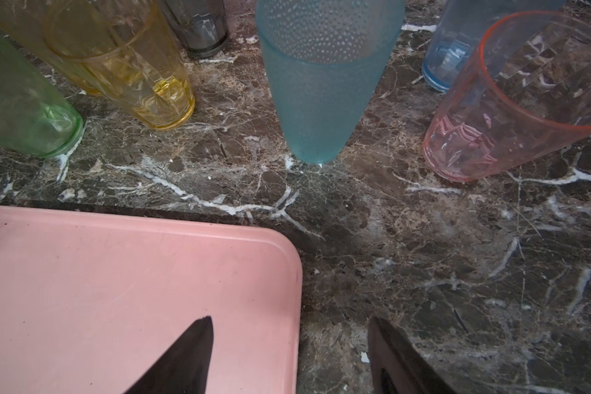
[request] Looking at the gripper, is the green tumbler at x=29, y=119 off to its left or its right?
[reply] Left
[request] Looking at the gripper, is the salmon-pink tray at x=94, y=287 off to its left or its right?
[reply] Left
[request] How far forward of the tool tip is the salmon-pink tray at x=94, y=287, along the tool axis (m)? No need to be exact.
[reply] Roughly 0.08 m
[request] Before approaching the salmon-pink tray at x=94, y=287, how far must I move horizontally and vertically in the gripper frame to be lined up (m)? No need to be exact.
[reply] 0.17 m left; 0.06 m down
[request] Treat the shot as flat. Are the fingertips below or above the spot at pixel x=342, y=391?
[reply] Above
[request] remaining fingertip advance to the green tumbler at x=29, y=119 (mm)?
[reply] Roughly 150 mm
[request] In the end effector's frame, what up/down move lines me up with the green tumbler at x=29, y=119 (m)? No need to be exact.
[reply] 0.06 m up
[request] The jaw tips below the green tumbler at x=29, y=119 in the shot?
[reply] Yes
